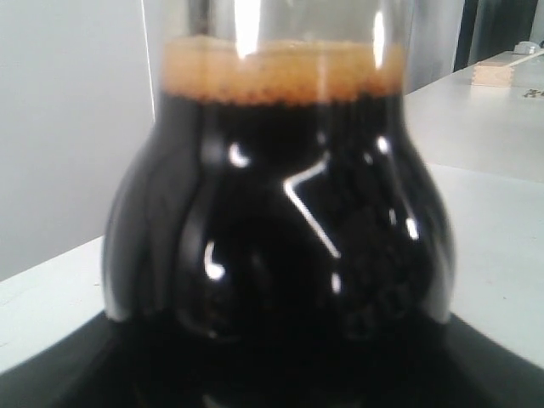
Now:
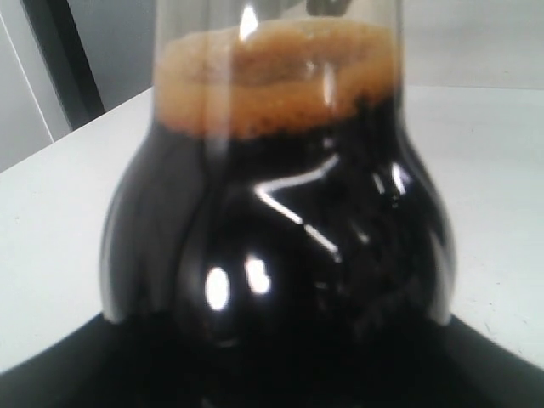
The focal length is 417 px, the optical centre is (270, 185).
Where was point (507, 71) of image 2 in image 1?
out of view
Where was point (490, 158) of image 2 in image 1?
out of view
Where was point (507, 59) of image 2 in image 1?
out of view
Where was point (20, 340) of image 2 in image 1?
out of view
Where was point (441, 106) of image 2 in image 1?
out of view
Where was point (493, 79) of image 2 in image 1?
out of view
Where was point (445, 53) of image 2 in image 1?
out of view
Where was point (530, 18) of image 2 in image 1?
out of view
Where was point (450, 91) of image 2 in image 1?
out of view
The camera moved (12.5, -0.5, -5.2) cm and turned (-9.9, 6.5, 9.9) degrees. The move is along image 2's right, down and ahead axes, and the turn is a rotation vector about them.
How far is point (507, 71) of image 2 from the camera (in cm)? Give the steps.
Same point in image 1: out of view, so can't triangulate
Depth ≈ 58.1 cm
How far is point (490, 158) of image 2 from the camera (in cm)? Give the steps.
Same point in image 1: out of view, so can't triangulate
Depth ≈ 39.7 cm
